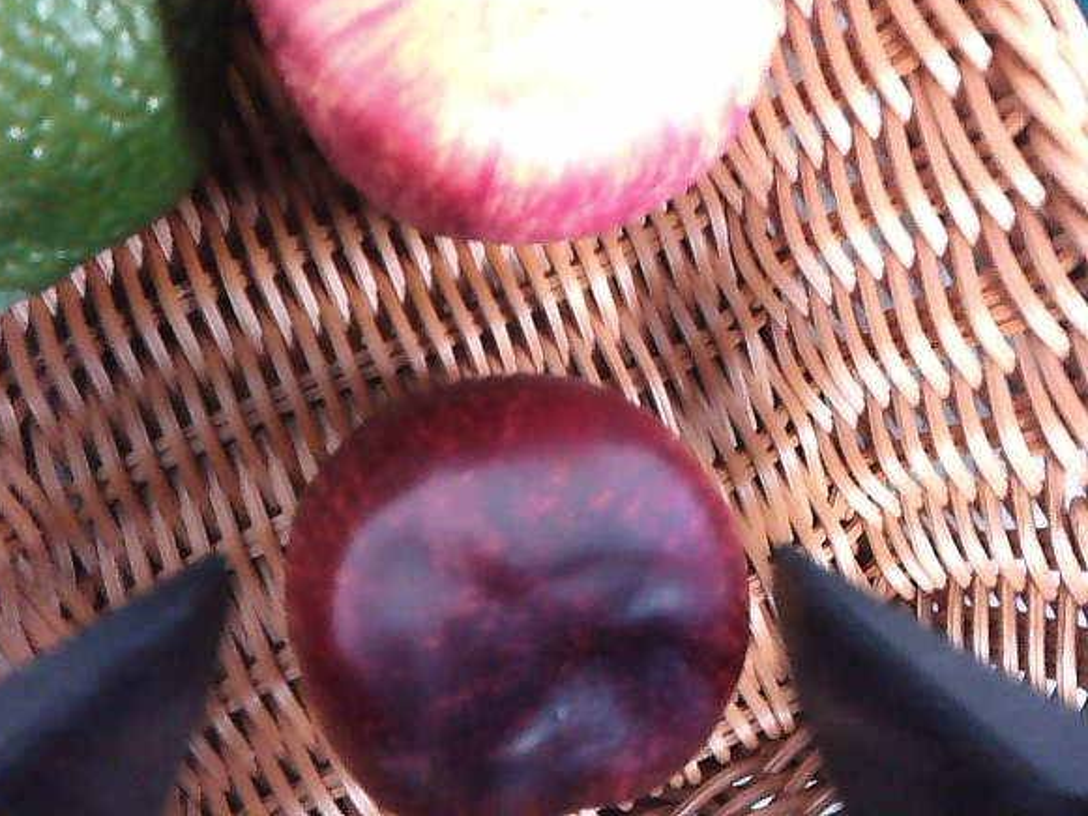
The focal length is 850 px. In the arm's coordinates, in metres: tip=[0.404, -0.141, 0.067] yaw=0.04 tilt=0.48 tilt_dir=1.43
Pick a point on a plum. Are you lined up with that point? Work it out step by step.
Plum: at (517, 594)
Spot straight below the gripper: (509, 572)
Offset right in the image ≈ -0.002 m
Offset up in the image ≈ 0.002 m
Image right, in the arm's axes = (cos(yaw), sin(yaw)) = (cos(0.04), sin(0.04)) = (0.999, 0.040)
Image up, in the arm's axes = (-sin(yaw), cos(yaw)) = (-0.040, 0.999)
Move = offset right × image right + offset up × image up = -0.002 × (0.999, 0.040) + 0.002 × (-0.040, 0.999) = (-0.002, 0.002) m
Goal = tip + move = (0.404, -0.141) + (-0.002, 0.002) = (0.402, -0.139) m
Distance to move = √((-0.002)² + 0.002²) = 0.003 m
Lined up (within 0.02 m)? 0.003 < 0.02, so yes
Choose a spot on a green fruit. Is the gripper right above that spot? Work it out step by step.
Green fruit: at (23, 87)
Spot straight below the gripper: (509, 572)
Offset right in the image ≈ -0.060 m
Offset up in the image ≈ 0.061 m
Image right, in the arm's axes = (cos(yaw), sin(yaw)) = (cos(0.04), sin(0.04)) = (0.999, 0.040)
Image up, in the arm's axes = (-sin(yaw), cos(yaw)) = (-0.040, 0.999)
Move = offset right × image right + offset up × image up = -0.060 × (0.999, 0.040) + 0.061 × (-0.040, 0.999) = (-0.062, 0.059) m
Goal = tip + move = (0.404, -0.141) + (-0.062, 0.059) = (0.342, -0.082) m
Distance to move = √((-0.062)² + 0.059²) = 0.086 m
Lined up (within 0.02 m)? 0.086 ≥ 0.02, so no
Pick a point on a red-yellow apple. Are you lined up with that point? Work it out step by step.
Red-yellow apple: at (525, 58)
Spot straight below the gripper: (509, 572)
Offset right in the image ≈ -0.002 m
Offset up in the image ≈ 0.060 m
Image right, in the arm's axes = (cos(yaw), sin(yaw)) = (cos(0.04), sin(0.04)) = (0.999, 0.040)
Image up, in the arm's axes = (-sin(yaw), cos(yaw)) = (-0.040, 0.999)
Move = offset right × image right + offset up × image up = -0.002 × (0.999, 0.040) + 0.060 × (-0.040, 0.999) = (-0.004, 0.060) m
Goal = tip + move = (0.404, -0.141) + (-0.004, 0.060) = (0.400, -0.081) m
Distance to move = √((-0.004)² + 0.060²) = 0.060 m
Lined up (within 0.02 m)? 0.060 ≥ 0.02, so no
